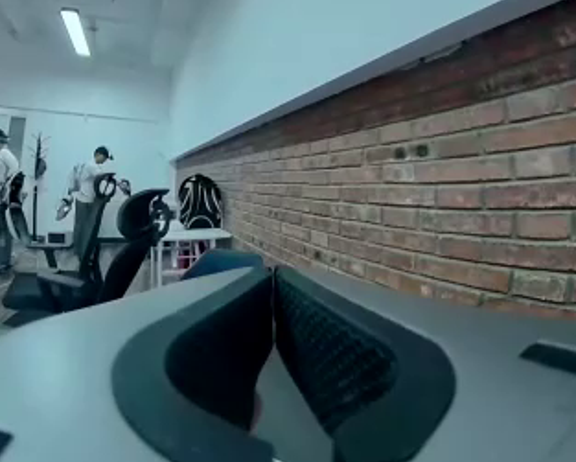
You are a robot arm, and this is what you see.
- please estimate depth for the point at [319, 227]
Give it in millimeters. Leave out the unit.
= 1121
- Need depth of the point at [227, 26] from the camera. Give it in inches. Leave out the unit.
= 65.1
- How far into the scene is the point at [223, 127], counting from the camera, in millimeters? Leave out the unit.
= 1713
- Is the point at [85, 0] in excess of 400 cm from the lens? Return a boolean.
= false
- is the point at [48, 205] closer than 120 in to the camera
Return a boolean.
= false
